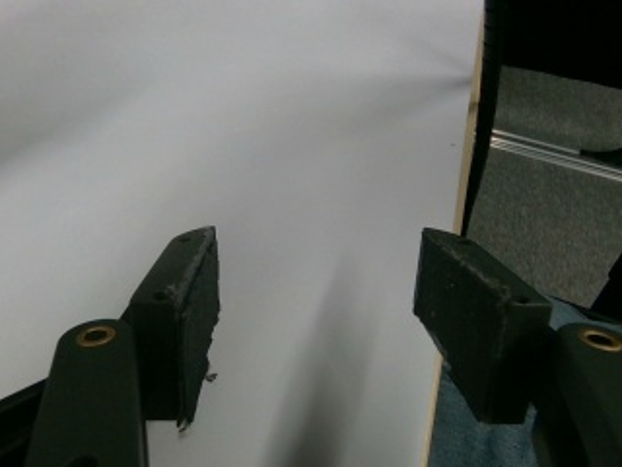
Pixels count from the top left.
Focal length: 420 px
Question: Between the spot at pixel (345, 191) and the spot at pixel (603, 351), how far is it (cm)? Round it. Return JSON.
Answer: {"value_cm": 14}

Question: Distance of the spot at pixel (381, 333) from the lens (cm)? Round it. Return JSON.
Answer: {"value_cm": 16}

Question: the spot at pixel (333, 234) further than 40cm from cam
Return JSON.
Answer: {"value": false}

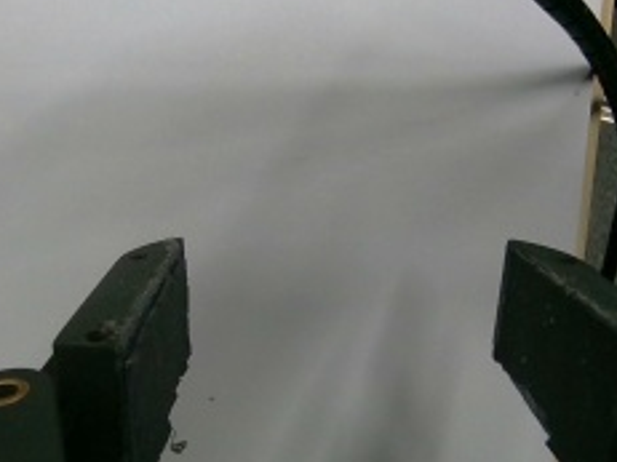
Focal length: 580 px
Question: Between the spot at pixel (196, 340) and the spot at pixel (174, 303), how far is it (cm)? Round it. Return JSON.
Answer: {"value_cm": 7}

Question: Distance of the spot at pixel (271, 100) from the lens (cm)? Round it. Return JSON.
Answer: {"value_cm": 23}

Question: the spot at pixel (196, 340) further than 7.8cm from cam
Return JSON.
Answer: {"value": true}

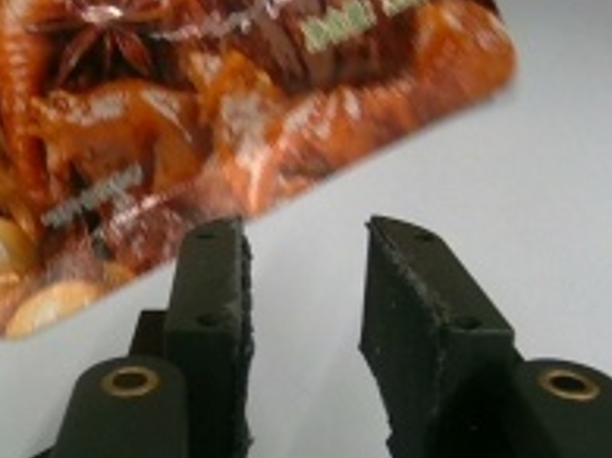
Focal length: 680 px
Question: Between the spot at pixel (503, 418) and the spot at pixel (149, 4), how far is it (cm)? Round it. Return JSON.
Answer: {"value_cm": 13}

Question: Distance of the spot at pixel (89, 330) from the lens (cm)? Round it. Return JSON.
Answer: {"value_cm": 15}

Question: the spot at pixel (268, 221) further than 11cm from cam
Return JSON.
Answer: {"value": true}

